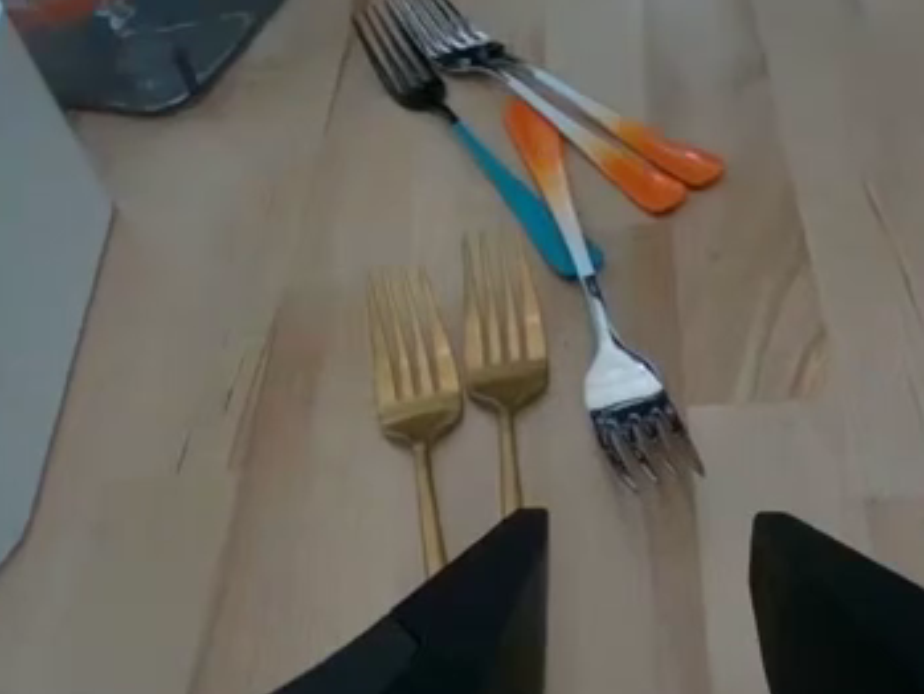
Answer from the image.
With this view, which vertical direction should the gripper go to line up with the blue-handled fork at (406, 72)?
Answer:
up
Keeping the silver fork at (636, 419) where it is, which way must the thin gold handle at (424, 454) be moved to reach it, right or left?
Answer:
right
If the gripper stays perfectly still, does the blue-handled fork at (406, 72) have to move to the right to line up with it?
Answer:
Yes.
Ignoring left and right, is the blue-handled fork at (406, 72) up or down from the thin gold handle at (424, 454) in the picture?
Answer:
up
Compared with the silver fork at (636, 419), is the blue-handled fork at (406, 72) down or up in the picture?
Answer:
up
